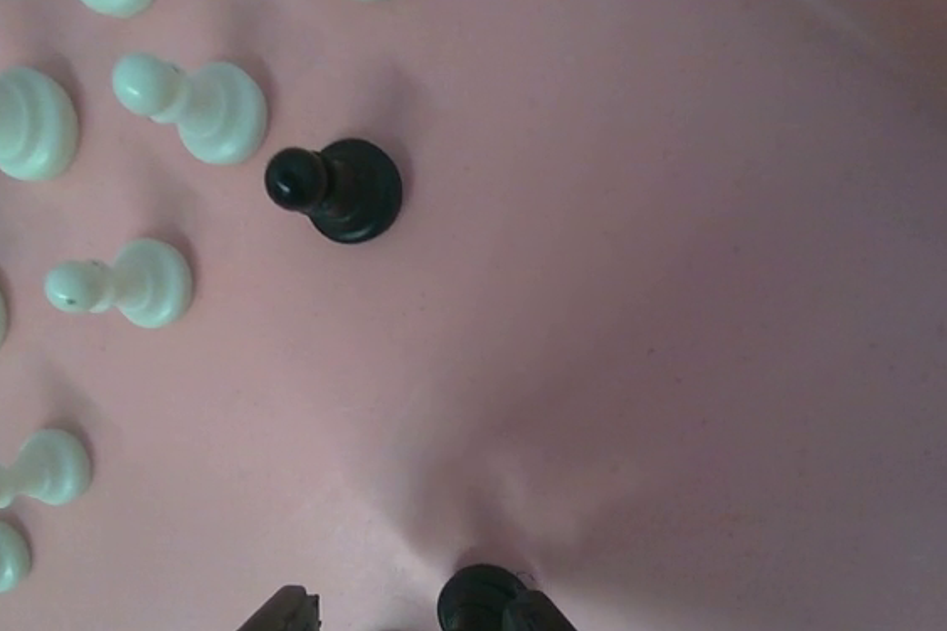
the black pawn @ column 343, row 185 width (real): 1.4 centimetres.
